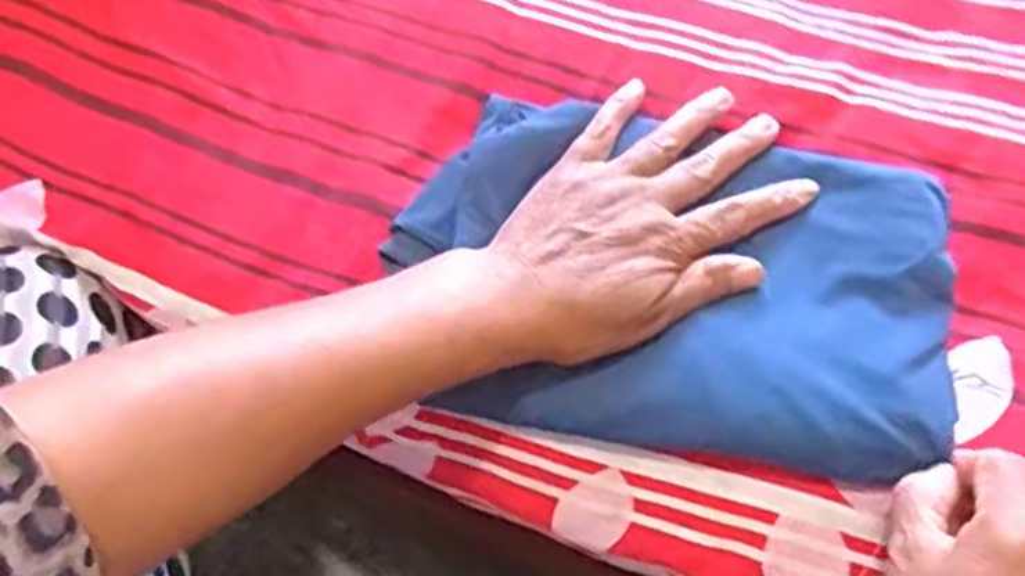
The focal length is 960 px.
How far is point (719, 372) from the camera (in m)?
0.45
